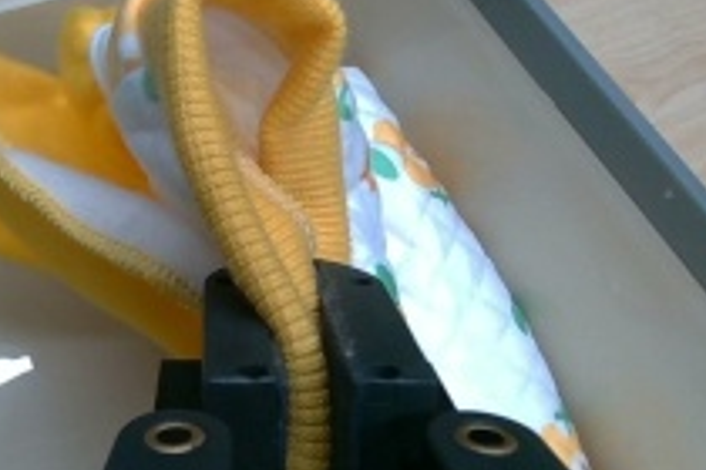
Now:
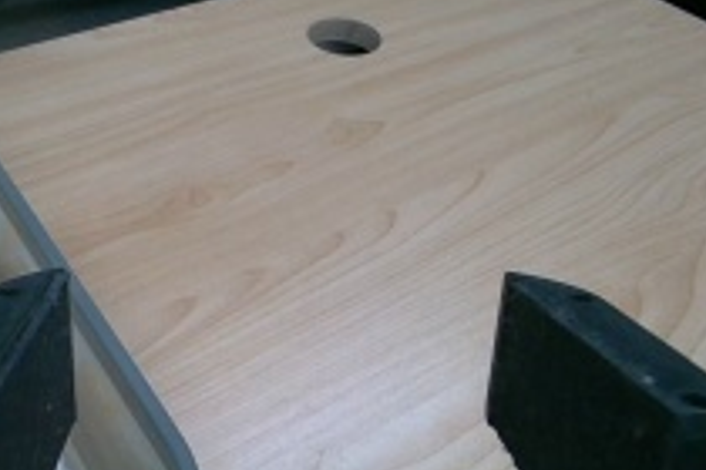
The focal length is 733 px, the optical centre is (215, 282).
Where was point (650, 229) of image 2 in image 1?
out of view
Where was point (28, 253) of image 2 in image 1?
[663, 250]
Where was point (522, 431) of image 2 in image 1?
on the gripper
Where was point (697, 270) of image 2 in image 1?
out of view
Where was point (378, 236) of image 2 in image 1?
out of view
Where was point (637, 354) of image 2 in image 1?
on the gripper
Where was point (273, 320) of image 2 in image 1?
out of view
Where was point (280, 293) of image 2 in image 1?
out of view
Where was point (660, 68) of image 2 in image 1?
out of view
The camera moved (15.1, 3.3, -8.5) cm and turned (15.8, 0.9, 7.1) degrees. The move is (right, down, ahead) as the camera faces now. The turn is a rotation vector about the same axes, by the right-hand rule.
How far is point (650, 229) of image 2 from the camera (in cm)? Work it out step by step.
In image 1: out of view, so can't triangulate
Depth by eye ≈ 36.7 cm
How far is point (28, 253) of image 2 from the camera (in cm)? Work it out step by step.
In image 1: (663, 250)
Lens distortion: small
Without the rotation = (663, 250) rotated by (-15.8, -0.9, -7.1) degrees = (659, 398)
Shift in x = 659 − 28 = 631 px
Pixels from centre = 659 − 215 = 444 px
Depth = (focal length × move right − pixels from centre × move ahead) ÷ shift = (733 × 15.1 − 444 × (-8.5)) ÷ 631 = (11068.3 − (-3774)) ÷ 631 = 14842.3 ÷ 631 = 23.5 cm
